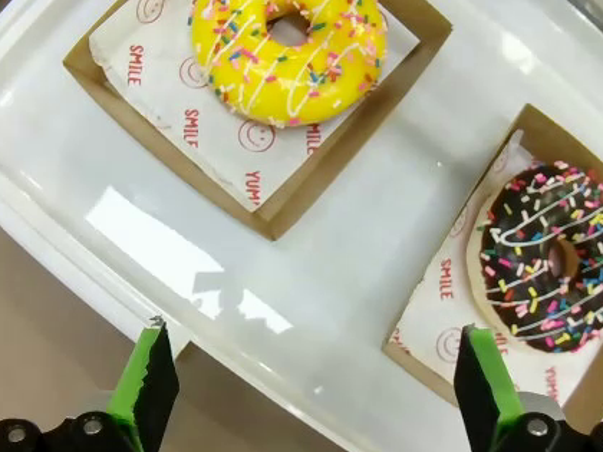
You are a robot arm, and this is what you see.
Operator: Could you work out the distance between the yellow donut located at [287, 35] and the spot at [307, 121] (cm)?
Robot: Approximately 4.8 cm
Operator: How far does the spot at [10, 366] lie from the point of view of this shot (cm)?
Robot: Approximately 23.0 cm
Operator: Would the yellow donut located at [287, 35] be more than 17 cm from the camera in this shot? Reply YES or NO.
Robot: YES
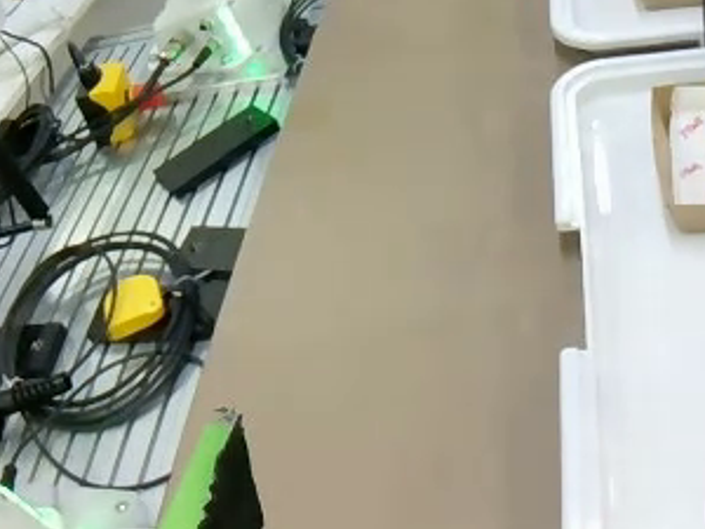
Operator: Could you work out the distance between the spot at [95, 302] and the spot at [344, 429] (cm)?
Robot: Approximately 45.4 cm
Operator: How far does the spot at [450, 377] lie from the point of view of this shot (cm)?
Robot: Approximately 50.7 cm
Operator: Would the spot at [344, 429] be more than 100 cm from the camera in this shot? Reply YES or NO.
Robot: NO
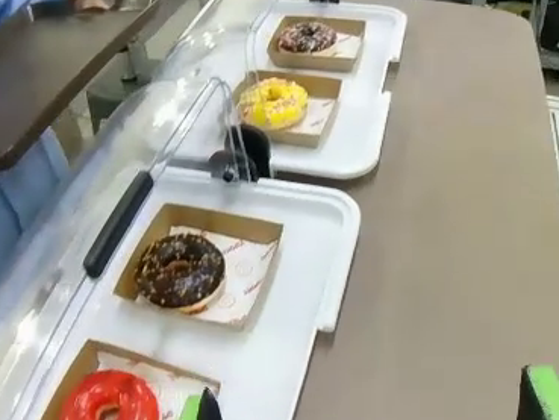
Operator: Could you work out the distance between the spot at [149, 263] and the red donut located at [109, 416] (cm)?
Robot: Approximately 16.2 cm
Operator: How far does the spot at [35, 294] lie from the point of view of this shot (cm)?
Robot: Approximately 33.9 cm
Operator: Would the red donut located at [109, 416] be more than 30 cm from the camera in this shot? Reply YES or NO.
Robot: YES
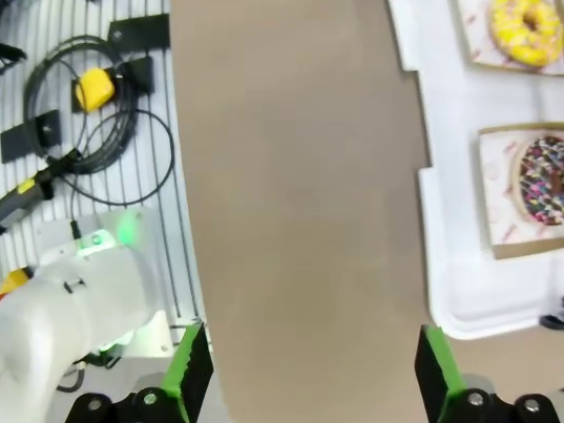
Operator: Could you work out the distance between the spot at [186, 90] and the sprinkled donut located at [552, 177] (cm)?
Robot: Approximately 39.5 cm
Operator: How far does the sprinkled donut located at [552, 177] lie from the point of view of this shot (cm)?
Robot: Approximately 31.4 cm
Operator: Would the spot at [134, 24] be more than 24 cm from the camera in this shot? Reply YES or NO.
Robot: YES
